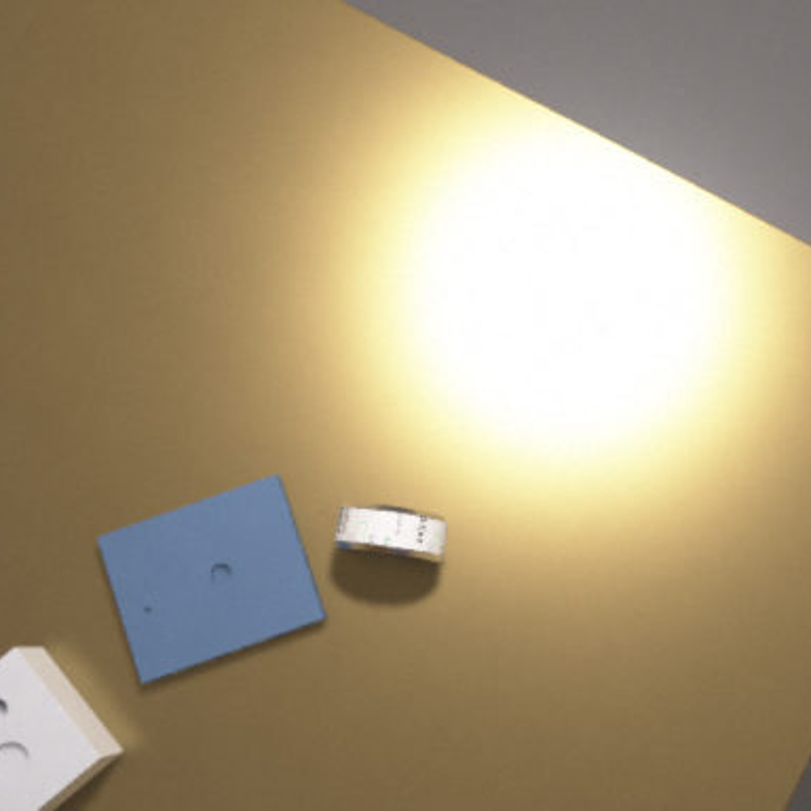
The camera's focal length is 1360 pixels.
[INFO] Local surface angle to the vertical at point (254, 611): 90 deg
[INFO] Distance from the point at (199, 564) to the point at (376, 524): 0.16 m
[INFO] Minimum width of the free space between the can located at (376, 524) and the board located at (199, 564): 0.03 m
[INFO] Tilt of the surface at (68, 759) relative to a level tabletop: 0 deg
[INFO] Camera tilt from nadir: 11 deg
